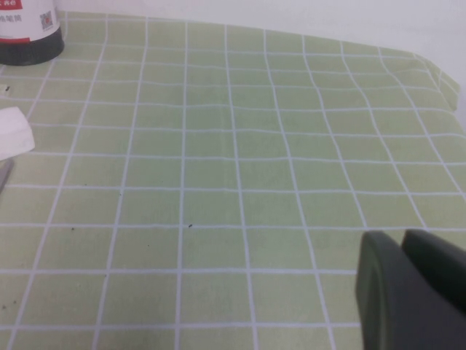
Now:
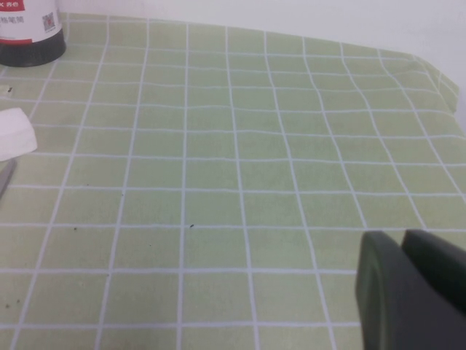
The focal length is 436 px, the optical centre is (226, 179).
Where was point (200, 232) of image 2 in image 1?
[199, 232]
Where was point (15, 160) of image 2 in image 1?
[13, 159]
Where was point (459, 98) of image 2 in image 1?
[459, 97]
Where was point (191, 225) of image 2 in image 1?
[190, 225]
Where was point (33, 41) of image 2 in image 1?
[31, 39]
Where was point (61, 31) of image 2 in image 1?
[59, 30]
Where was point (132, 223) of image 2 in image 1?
[130, 223]
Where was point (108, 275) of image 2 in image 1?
[106, 275]
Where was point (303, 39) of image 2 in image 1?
[303, 37]
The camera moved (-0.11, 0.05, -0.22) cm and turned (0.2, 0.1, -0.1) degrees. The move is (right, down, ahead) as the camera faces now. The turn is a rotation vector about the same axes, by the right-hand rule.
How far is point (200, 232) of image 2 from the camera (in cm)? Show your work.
Match in image 1: (199, 232)
Lens distortion: small
Corrected for the turn = (199, 232) rotated by (-0.2, -0.1, 0.1) degrees = (198, 234)
Disparity in x = 198 - 200 = -2 px, too small to triangulate
Depth by eye ~ 26.8 cm
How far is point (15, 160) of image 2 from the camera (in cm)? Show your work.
Match in image 1: (13, 159)
Lens distortion: small
Corrected for the turn = (13, 159) rotated by (-0.2, -0.1, 0.1) degrees = (12, 160)
Disparity in x = 12 - 15 = -3 px, too small to triangulate
Depth by eye ~ 30.1 cm
